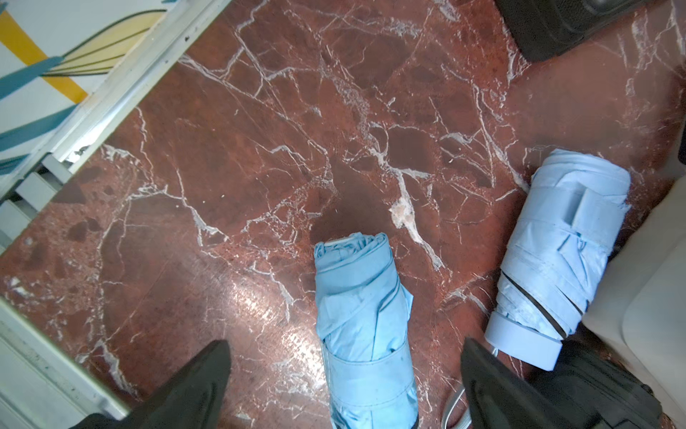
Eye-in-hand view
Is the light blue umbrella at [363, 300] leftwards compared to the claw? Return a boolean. False
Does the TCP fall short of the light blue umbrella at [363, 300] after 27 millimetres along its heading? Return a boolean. True
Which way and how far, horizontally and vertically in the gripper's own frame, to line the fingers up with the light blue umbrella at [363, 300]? Right: 13 millimetres, down: 24 millimetres
